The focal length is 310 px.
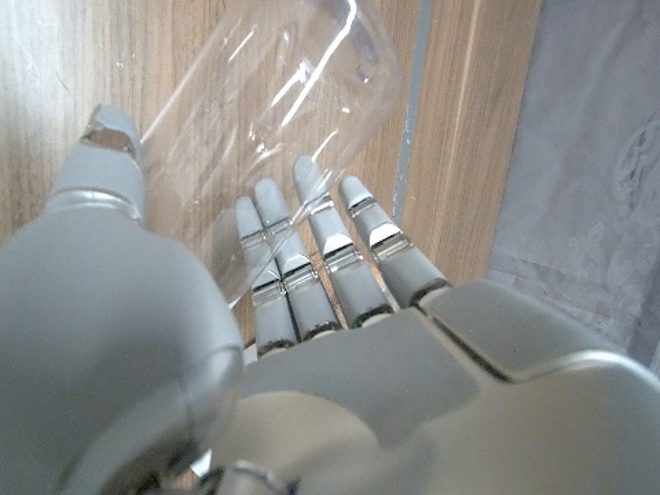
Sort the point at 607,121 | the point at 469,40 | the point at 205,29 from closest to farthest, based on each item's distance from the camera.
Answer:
the point at 205,29
the point at 469,40
the point at 607,121

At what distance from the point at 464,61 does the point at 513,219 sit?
0.244 meters

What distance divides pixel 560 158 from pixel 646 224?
4.80 inches

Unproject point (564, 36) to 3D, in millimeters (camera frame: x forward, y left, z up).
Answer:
(502, -325, 275)

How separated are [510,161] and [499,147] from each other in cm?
4.2

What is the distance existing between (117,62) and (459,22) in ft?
1.245

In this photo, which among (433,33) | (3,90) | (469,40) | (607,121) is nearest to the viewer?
(3,90)

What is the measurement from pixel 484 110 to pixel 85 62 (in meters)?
0.470

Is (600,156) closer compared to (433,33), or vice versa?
(433,33)

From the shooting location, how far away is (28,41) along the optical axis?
14.2cm

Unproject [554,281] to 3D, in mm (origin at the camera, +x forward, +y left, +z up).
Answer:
(500, -318, -46)

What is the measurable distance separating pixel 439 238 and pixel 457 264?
0.073 metres

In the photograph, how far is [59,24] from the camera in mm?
150

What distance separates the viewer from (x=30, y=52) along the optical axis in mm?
143

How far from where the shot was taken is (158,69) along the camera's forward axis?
185 millimetres

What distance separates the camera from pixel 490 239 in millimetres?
553

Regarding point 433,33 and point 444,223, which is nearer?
point 433,33

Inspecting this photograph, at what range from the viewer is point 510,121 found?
52.2cm

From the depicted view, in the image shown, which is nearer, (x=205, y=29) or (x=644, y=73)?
(x=205, y=29)

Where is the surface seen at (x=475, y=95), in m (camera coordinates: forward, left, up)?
(0.444, -0.185, 0.183)

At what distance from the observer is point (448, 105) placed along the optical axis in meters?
0.407

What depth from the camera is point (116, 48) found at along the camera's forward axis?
0.169 m

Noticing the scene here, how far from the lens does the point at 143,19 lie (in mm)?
176
